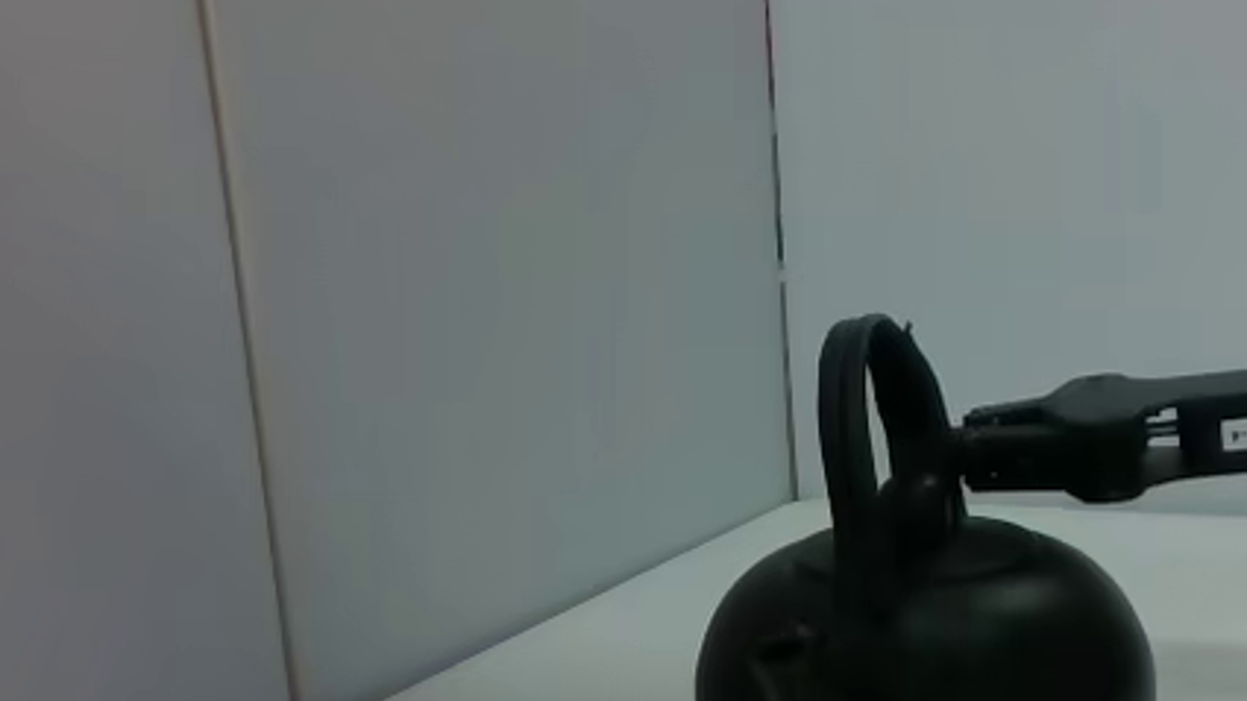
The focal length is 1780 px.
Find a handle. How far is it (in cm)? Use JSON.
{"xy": [884, 526], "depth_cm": 47.1}
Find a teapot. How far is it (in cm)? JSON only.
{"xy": [925, 687], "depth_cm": 46.2}
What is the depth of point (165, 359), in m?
0.604
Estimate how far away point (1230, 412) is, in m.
0.494
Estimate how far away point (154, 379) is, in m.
0.601
